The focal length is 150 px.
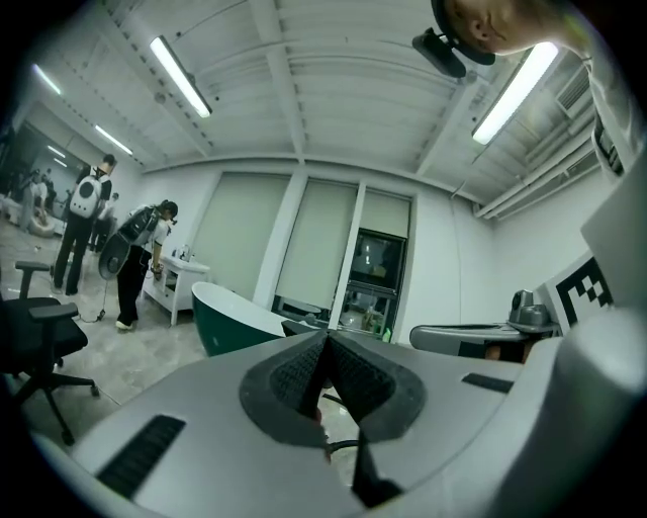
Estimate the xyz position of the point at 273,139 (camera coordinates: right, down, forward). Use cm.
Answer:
(-78.7, -176.9, 191.3)

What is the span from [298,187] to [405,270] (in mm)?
1872

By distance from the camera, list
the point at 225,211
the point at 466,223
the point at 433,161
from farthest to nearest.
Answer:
the point at 225,211 > the point at 466,223 > the point at 433,161

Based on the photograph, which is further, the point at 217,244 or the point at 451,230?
the point at 217,244

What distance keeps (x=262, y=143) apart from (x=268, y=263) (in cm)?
193.0

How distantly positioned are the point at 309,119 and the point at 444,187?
6.733 feet

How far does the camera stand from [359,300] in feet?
6.44

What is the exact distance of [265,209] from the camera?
217.0 centimetres

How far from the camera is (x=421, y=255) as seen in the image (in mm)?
1748

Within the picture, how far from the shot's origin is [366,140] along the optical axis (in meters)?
1.67

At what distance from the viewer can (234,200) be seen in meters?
2.25

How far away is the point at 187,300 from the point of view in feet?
5.10

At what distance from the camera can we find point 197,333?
1428 millimetres

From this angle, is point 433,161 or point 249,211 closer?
point 433,161

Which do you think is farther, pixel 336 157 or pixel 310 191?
pixel 310 191

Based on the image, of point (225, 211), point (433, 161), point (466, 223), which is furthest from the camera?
point (225, 211)

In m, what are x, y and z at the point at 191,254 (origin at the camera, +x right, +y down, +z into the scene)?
(-2.195, -0.024, 2.032)

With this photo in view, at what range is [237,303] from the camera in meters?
1.62

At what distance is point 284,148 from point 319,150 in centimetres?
56.5

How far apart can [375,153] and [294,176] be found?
3.952 feet

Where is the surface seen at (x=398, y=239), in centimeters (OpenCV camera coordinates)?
(103.4, -23.6, 202.8)

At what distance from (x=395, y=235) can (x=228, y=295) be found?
2310 millimetres

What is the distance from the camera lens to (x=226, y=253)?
6.762 feet
